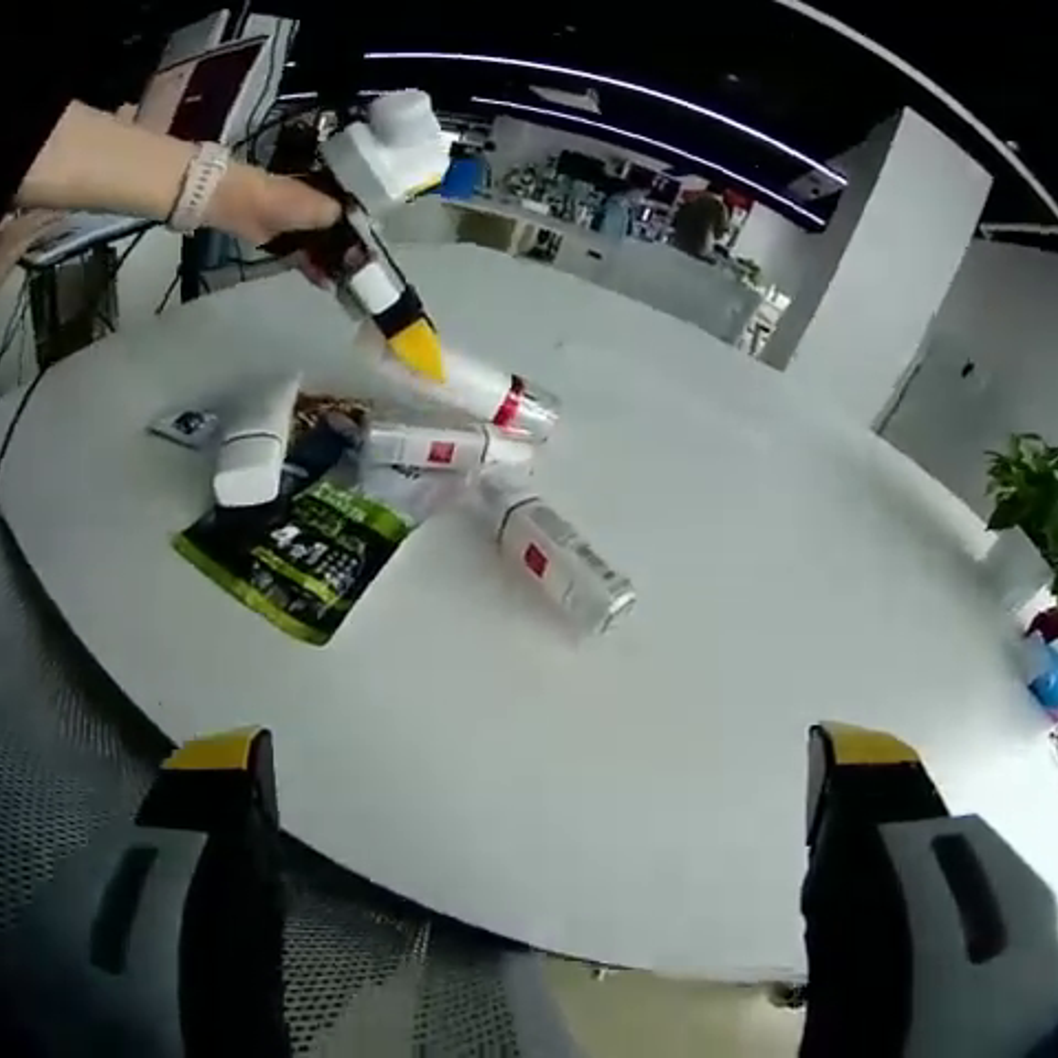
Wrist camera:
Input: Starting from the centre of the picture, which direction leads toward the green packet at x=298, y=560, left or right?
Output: left
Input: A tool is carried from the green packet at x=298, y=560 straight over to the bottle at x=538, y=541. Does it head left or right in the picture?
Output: right
